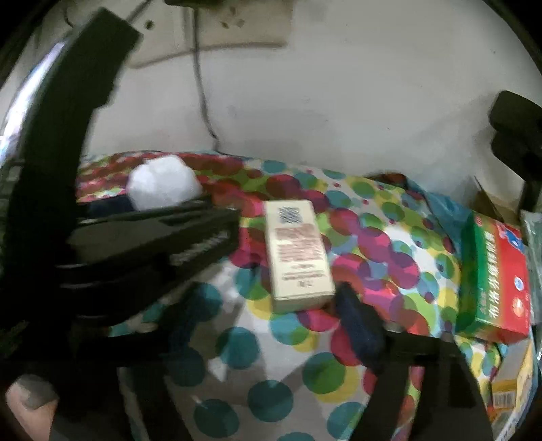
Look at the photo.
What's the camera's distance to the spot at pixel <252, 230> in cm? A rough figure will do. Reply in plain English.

15 centimetres from the camera.

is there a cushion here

no

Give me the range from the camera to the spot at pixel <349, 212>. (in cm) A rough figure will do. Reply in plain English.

Looks like 16 centimetres.

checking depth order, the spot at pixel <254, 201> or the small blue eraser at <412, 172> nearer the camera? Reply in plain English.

The camera can't see the small blue eraser from here.

